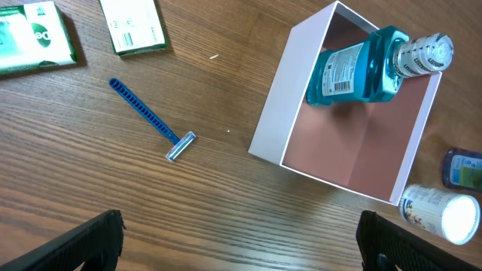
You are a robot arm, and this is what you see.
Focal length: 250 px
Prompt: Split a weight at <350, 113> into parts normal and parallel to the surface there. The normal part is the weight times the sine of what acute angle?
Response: approx. 88°

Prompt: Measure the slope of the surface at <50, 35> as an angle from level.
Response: approx. 2°

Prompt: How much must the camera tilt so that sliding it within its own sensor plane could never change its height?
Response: approx. 19°

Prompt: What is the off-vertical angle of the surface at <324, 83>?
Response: approx. 1°

